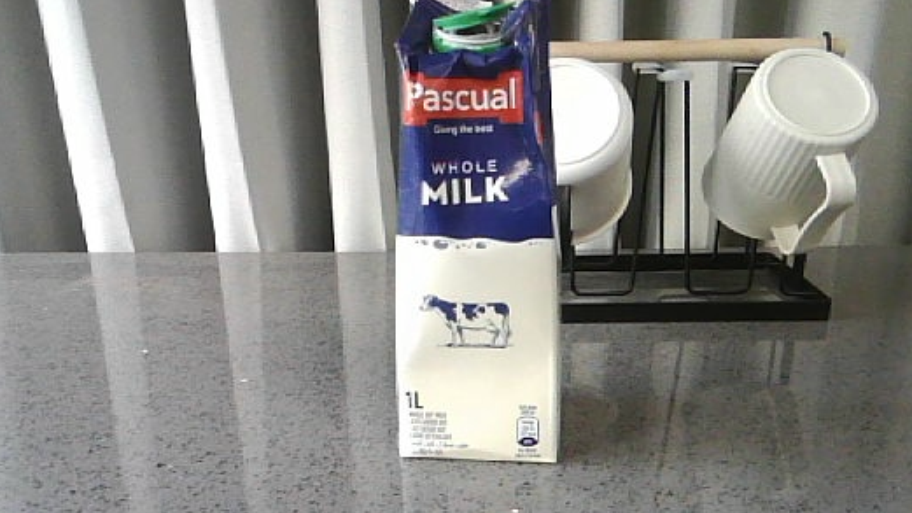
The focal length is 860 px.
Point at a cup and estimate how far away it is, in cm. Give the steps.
Position in the image: (778, 179)
Opposite edges: (752, 237), (843, 60)
Size in the image = √((843 - 752)² + (237 - 60)²) = 199 px
Real size ≈ 11.9 cm
Distance from the camera = focal length × real size / size in the image = 860 × 11.9 / 199 = 51.4 cm
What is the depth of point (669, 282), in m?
0.646
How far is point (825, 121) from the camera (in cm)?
49.7
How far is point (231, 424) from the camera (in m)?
0.447
